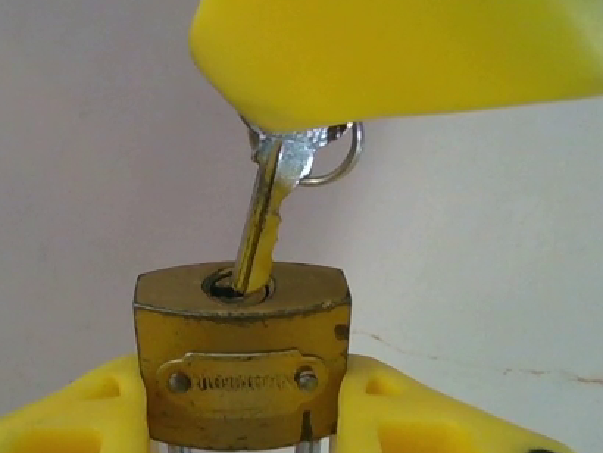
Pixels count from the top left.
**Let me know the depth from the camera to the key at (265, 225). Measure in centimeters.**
8.1 centimetres

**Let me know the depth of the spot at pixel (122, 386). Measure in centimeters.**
8.2 centimetres

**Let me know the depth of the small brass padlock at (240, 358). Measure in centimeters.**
8.0 centimetres

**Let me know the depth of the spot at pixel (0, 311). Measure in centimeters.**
27.9 centimetres

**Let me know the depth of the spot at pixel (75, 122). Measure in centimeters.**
31.8 centimetres

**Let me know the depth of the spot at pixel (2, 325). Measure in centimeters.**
27.5 centimetres

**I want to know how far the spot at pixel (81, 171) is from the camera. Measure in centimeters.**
30.3 centimetres

